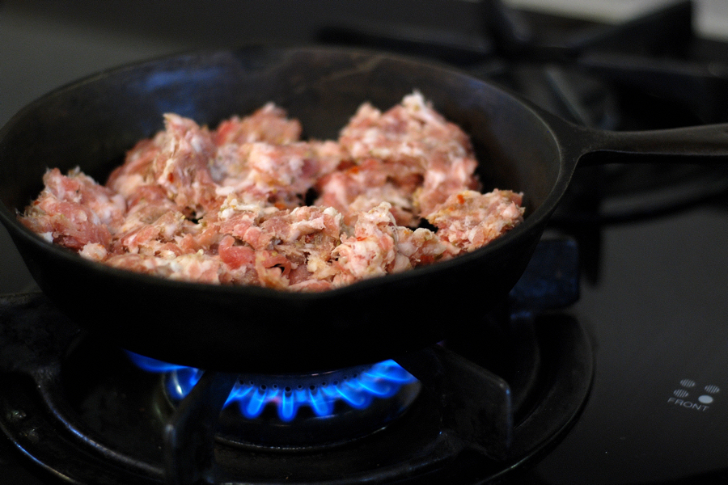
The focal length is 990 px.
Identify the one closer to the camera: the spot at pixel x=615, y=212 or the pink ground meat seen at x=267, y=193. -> pink ground meat seen at x=267, y=193
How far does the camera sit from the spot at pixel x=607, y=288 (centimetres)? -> 46.6
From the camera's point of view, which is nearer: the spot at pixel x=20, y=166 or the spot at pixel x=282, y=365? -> spot at pixel x=282, y=365
